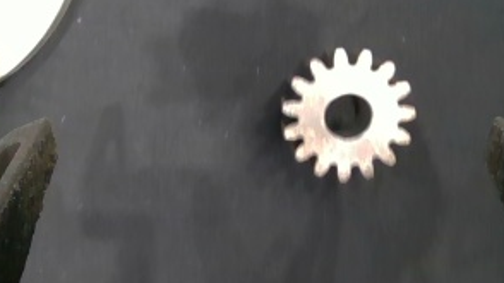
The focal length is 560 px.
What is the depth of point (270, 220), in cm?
21.1
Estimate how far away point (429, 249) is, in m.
0.209
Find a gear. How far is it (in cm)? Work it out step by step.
Position in the image: (342, 81)
Edge pixels: (309, 158), (393, 67)
Size in the image = sqrt((393 - 309)^2 + (158 - 67)^2) = 124 px
Physical size: about 3.9 cm
Distance from the camera = focal length * physical size / size in the image = 560 * 3.9 / 124 = 17.6 cm
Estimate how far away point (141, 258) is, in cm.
21.7
